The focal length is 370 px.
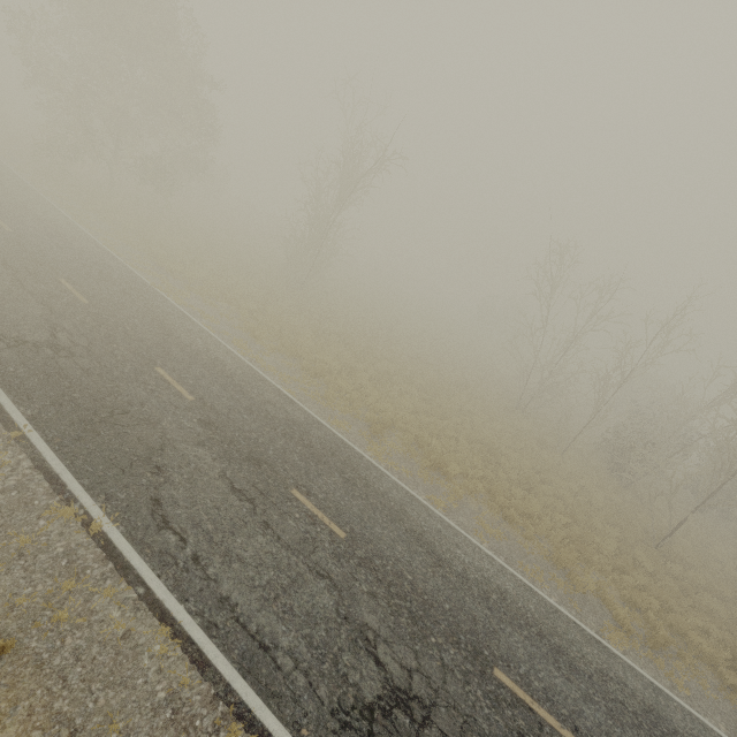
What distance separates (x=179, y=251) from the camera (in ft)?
70.7

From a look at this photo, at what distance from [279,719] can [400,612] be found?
309 cm

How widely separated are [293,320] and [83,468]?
14.2 metres

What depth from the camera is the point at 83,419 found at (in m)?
8.52

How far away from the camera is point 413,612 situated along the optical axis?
26.3ft

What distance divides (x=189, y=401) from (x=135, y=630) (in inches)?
238

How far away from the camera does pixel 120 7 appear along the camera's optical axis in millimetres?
20281

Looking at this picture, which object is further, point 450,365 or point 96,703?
point 450,365

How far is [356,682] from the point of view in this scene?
637 cm

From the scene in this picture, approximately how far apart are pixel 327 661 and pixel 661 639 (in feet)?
35.0

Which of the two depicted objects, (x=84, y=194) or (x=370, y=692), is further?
(x=84, y=194)

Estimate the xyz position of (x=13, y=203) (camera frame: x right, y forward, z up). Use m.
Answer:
(-16.52, 17.14, 7.69)

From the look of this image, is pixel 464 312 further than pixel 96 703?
Yes

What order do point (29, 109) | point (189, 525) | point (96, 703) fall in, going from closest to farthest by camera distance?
point (96, 703) → point (189, 525) → point (29, 109)

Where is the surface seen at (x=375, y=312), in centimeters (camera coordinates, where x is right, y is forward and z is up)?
(66, 3228, 489)

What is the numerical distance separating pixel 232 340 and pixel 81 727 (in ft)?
42.0

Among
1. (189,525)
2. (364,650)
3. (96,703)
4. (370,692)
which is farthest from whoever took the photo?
(189,525)

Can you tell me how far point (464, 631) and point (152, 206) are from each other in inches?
1304

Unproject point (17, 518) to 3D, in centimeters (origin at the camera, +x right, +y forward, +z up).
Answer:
(-607, 638, -260)

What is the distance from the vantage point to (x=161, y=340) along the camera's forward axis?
12820 mm

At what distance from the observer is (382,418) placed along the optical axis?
15266 millimetres
